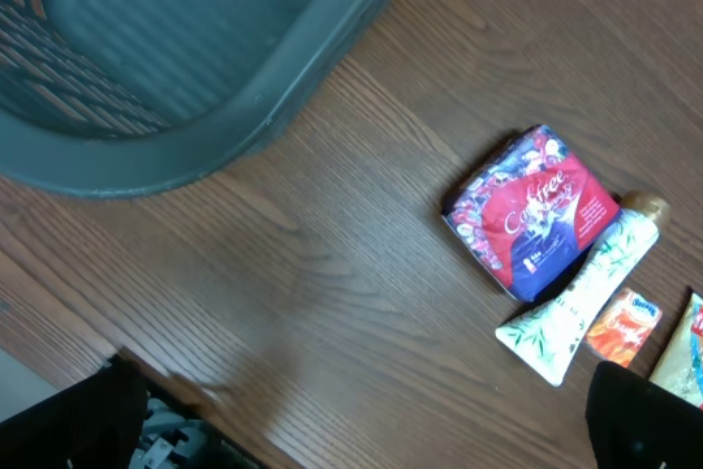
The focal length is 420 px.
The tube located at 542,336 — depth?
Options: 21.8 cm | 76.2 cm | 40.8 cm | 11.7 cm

40.8 cm

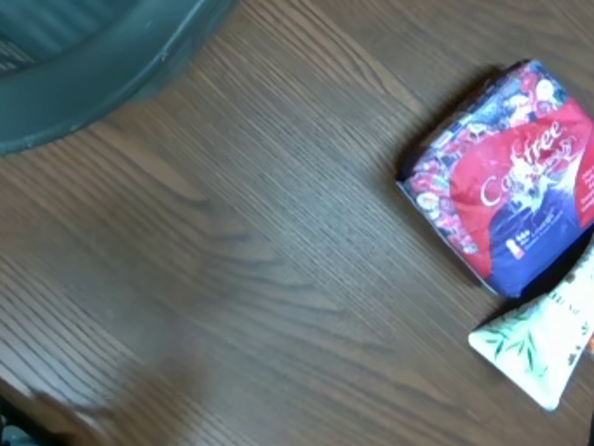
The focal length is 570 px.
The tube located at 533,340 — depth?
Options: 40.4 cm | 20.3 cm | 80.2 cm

40.4 cm

